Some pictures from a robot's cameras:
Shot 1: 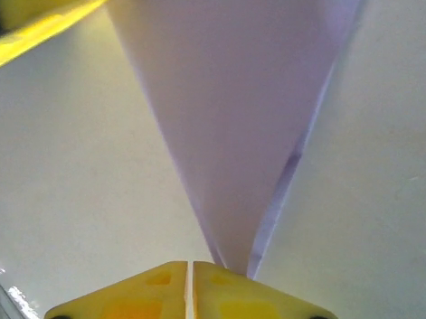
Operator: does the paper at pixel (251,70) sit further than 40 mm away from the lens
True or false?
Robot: True.
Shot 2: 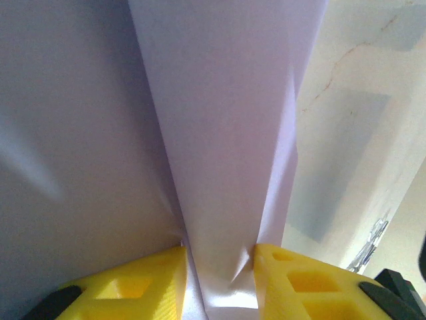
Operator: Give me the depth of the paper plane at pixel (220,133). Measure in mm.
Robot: 75 mm.
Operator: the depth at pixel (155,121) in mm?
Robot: 63 mm.
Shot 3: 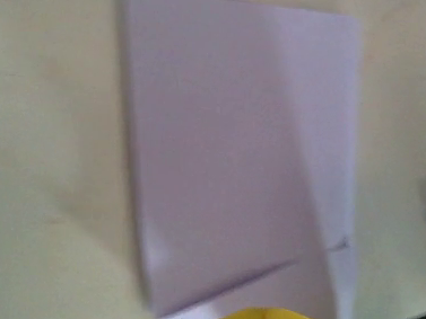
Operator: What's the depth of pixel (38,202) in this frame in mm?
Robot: 120 mm.
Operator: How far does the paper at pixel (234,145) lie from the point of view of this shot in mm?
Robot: 153 mm.
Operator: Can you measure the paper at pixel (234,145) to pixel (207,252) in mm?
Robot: 37 mm.
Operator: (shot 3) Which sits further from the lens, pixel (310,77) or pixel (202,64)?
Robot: Pixel (310,77).
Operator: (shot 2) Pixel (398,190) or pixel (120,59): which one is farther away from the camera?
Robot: Pixel (398,190).
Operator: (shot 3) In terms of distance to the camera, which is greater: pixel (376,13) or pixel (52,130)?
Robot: Pixel (376,13).
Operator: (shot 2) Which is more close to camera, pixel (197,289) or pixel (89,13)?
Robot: Pixel (89,13).
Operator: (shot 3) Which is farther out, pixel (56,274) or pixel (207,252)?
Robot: Pixel (207,252).
